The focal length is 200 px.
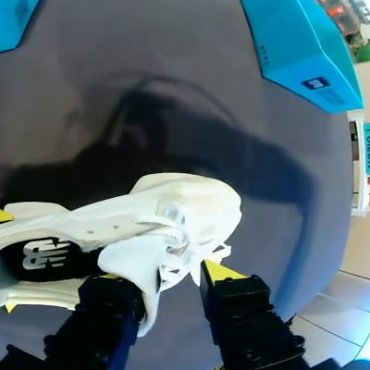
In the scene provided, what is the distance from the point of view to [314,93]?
0.346 metres

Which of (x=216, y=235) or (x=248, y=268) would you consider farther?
(x=248, y=268)

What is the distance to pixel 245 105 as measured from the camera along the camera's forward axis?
293 millimetres

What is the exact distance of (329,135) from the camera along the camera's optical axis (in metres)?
0.473

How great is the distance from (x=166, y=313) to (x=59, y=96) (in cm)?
32.4

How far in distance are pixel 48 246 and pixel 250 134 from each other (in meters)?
0.314

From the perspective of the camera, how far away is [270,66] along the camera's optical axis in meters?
0.290

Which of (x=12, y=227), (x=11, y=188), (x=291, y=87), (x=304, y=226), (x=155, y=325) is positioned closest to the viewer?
(x=12, y=227)

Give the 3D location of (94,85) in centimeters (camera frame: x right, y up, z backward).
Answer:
(-10.4, 11.7, -18.9)

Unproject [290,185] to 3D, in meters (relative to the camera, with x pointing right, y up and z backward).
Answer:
(0.216, 0.000, -0.358)

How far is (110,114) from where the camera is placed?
0.201m

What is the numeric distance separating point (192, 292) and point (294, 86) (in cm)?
44.6

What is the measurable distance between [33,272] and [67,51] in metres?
0.254

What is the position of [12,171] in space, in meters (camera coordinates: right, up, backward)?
(-0.189, 0.016, -0.151)

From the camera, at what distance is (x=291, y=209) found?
367mm

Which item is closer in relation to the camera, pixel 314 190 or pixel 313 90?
pixel 313 90

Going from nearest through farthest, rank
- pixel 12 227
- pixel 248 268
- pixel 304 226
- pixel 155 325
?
pixel 12 227, pixel 155 325, pixel 248 268, pixel 304 226

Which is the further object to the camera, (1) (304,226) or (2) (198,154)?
(1) (304,226)

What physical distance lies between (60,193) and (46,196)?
17 mm

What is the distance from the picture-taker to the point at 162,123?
0.754ft

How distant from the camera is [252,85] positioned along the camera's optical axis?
0.300 meters

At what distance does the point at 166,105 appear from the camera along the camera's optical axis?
0.759 feet

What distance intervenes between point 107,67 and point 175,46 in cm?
10.6
